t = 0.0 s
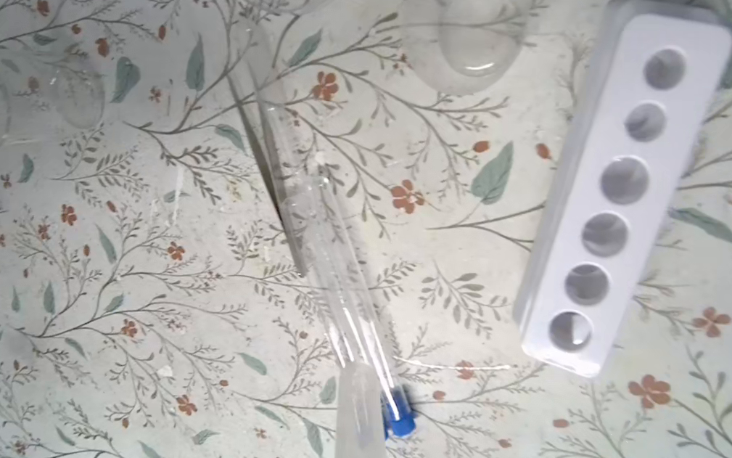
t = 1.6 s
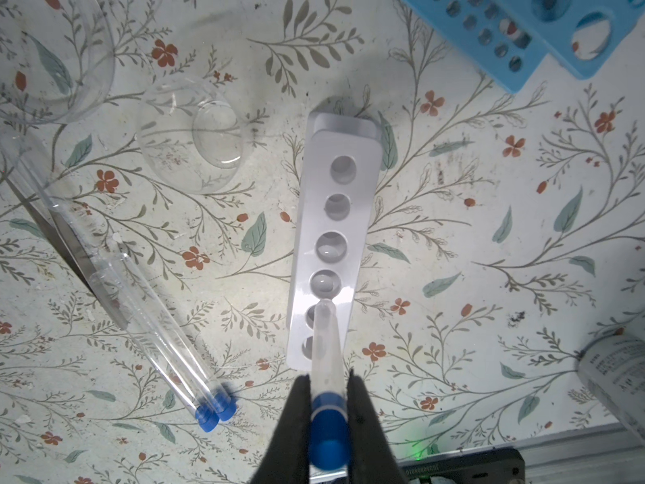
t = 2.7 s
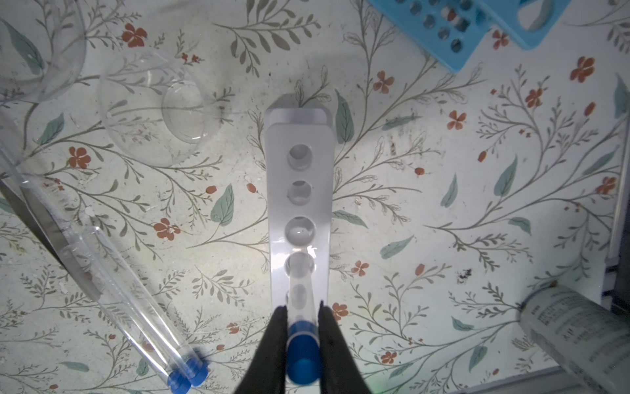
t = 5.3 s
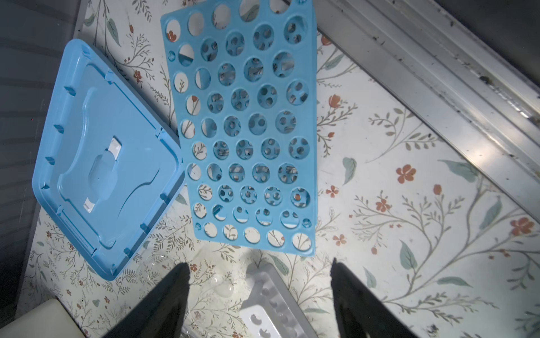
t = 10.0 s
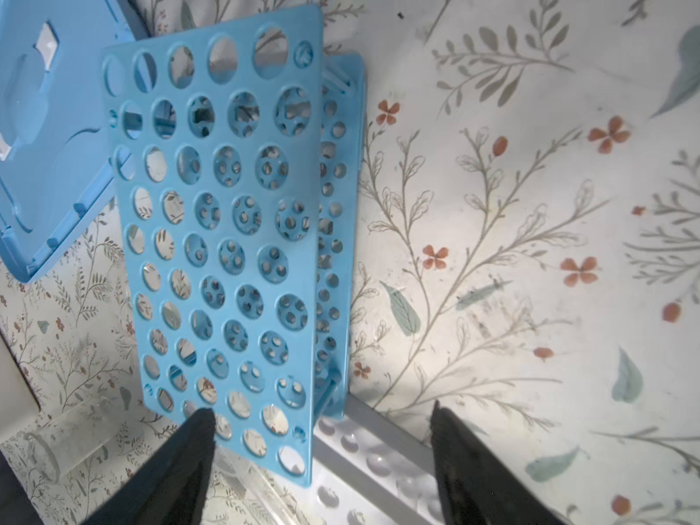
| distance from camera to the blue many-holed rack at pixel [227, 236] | 5.3 in |
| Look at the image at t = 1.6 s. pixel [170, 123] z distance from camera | 7.0 in |
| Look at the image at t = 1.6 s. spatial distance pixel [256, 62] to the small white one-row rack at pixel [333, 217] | 4.0 in |
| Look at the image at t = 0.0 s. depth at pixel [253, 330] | 13.6 in |
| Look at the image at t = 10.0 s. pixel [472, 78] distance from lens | 5.5 in |
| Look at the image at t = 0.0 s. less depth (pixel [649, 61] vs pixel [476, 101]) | pixel [649, 61] |
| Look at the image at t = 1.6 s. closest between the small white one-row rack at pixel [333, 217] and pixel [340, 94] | the small white one-row rack at pixel [333, 217] |
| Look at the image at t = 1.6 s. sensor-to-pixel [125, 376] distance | 9.9 in |
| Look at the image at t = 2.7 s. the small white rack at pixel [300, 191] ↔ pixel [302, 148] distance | 0.9 in |
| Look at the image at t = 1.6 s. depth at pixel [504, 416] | 10.1 in |
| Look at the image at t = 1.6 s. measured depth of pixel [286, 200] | 7.6 in |
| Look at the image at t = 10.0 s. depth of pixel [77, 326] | 12.6 in |
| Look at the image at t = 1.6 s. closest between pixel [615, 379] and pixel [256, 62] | pixel [256, 62] |
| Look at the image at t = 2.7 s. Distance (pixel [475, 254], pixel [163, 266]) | 10.7 in |
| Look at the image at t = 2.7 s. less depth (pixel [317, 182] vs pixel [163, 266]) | pixel [317, 182] |
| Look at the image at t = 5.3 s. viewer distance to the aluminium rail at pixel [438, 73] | 6.8 in |
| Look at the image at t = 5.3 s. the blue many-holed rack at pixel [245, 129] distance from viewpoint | 6.3 in |
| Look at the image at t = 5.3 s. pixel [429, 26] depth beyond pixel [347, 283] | 3.7 in |
